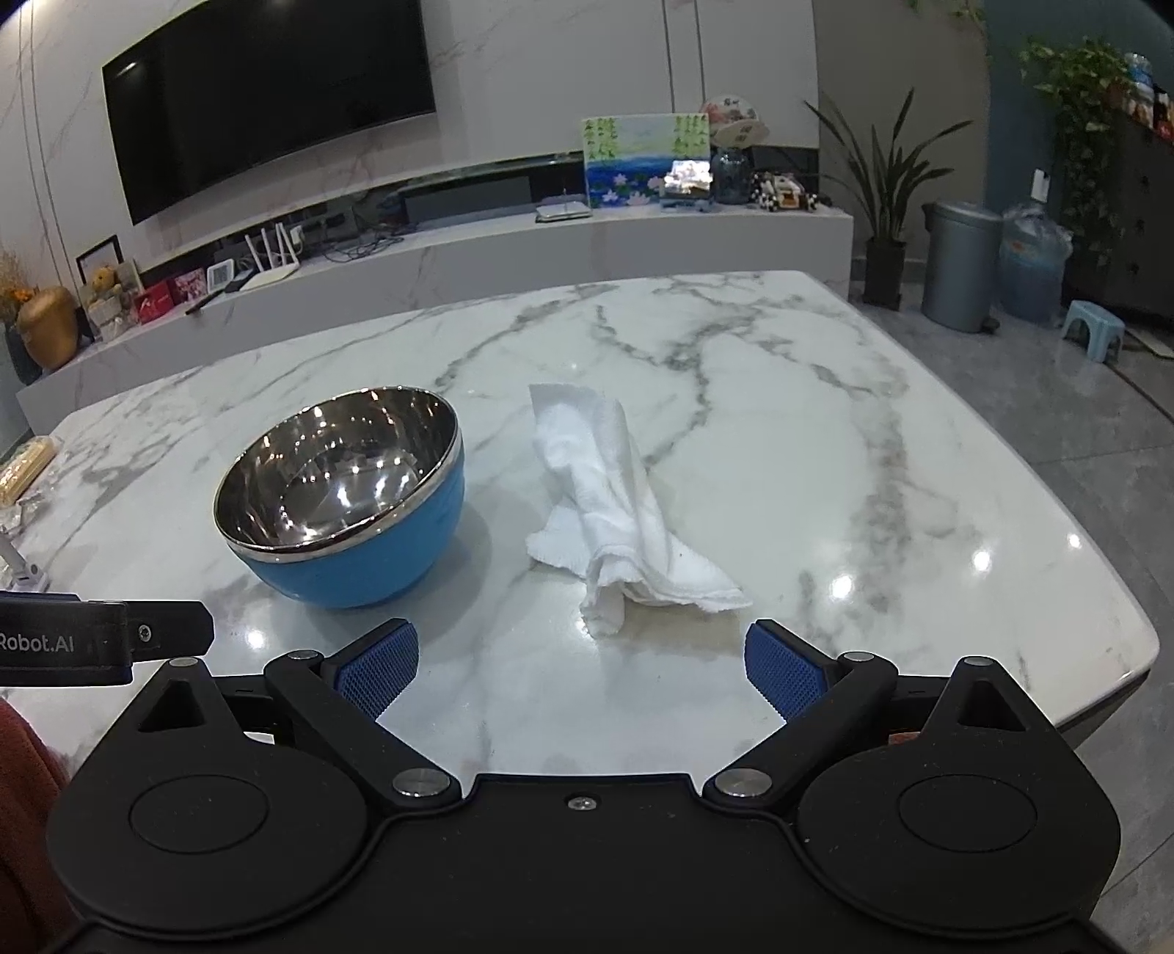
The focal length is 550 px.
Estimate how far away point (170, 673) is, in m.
0.070
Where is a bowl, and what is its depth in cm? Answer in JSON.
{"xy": [340, 505], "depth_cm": 26.7}
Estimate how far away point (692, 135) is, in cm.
136.1
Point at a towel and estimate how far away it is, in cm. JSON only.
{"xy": [605, 531], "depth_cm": 23.2}
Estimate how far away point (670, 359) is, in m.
0.423
